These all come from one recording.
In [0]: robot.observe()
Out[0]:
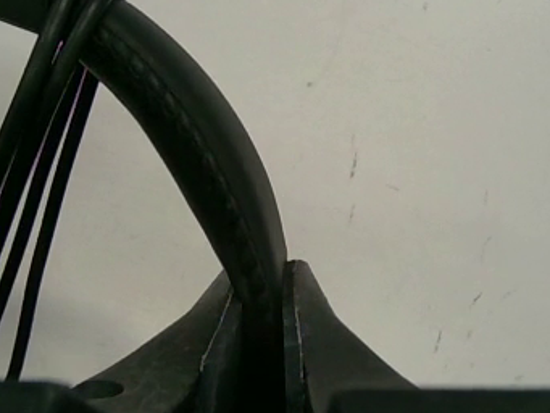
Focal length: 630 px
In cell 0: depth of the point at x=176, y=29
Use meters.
Estimated at 0.453 metres.
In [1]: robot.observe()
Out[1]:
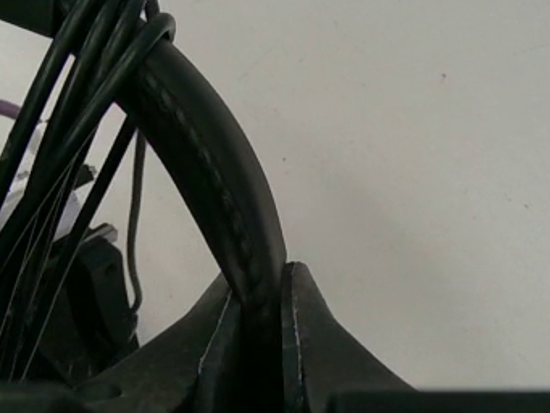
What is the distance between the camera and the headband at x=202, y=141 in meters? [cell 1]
Around 0.111 metres.
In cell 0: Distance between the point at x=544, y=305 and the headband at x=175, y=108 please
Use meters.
About 0.415 metres apart.
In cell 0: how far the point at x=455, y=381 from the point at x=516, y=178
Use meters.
It's about 0.166 metres.
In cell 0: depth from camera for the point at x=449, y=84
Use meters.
Maybe 0.494 metres.
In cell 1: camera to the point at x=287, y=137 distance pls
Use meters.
Roughly 0.595 metres from the viewpoint.
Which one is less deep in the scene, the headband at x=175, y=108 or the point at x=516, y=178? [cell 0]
The nearer one is the headband at x=175, y=108.
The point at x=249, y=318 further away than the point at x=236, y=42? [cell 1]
Nope
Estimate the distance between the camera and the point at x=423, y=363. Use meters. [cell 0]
Looks like 0.417 metres.
